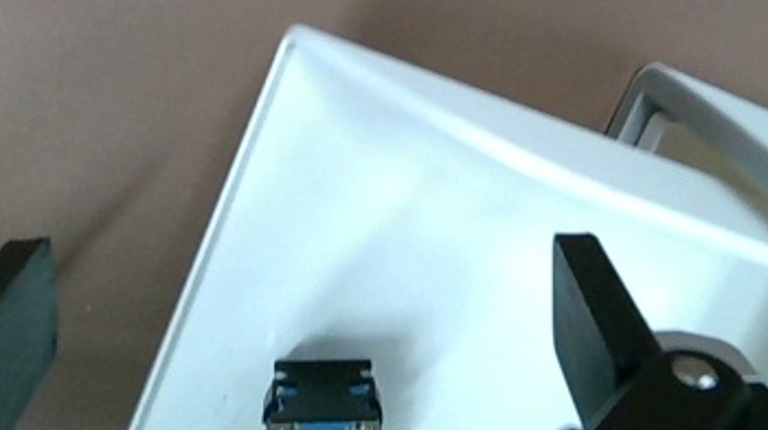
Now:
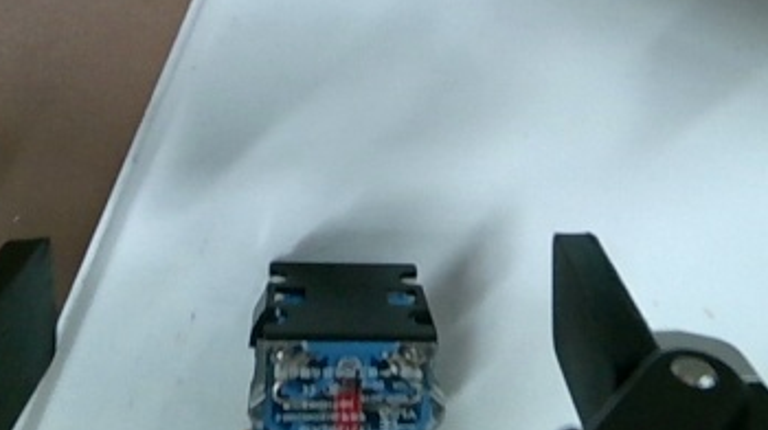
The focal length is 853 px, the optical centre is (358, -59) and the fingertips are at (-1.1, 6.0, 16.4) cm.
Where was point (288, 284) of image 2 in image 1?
[286, 379]
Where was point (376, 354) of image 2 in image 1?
[341, 429]
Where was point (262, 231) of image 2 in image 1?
[268, 341]
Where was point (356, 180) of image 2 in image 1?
[331, 307]
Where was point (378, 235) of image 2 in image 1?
[346, 342]
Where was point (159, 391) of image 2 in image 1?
out of view
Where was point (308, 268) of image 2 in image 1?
[299, 366]
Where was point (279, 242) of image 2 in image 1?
[280, 347]
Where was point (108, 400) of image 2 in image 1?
out of view
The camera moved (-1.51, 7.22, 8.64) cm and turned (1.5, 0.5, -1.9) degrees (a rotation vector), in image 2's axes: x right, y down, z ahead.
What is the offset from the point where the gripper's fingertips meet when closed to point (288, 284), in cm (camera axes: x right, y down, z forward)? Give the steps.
In image 1: (286, 379)
Lens distortion: small
Corrected for the turn = (286, 379) rotated by (-1.5, -0.5, 1.9) degrees = (262, 405)
Shift in y = 405 - 284 = 121 px
Pixels from centre = 405 - (-59) = 464 px
Depth = (focal length × move down - pixels from centre × move ahead) / shift = (853 × 7.22 - 464 × 8.64) / 121 = (6158.66 - 4008.96) / 121 = 2149.7 / 121 = 17.8 cm
Right of the camera = (x - centre x) × depth / focal length = (288 - 358) × 17.8 / 853 = -1.5 cm
Down from the camera = (y - centre y) × depth / focal length = (284 - (-59)) × 17.8 / 853 = 7.2 cm
Offset = (right, down, depth) - fingertips = (-1.5, 7.2, 17.8) - (-1.1, 6.0, 16.4) = (-0.4, 1.2, 1.4) cm
Is that point where the fingertips would close? maybe
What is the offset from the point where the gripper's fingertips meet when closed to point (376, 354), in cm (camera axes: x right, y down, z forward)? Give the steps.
In image 1: (341, 429)
Lens distortion: small
Corrected for the turn = (341, 429) rotated by (-1.5, -0.5, 1.9) degrees = (316, 458)
Shift in y = 458 - 354 = 104 px
Pixels from centre = 458 - (-59) = 517 px
Depth = (focal length × move down - pixels from centre × move ahead) / shift = (853 × 7.22 - 517 × 8.64) / 104 = (6158.66 - 4466.88) / 104 = 1691.78 / 104 = 16.3 cm
Right of the camera = (x - centre x) × depth / focal length = (376 - 358) × 16.3 / 853 = 0.3 cm
Down from the camera = (y - centre y) × depth / focal length = (354 - (-59)) × 16.3 / 853 = 7.9 cm
Offset = (right, down, depth) - fingertips = (0.3, 7.9, 16.3) - (-1.1, 6.0, 16.4) = (1.4, 1.9, -0.1) cm
Is that point where the fingertips would close? no
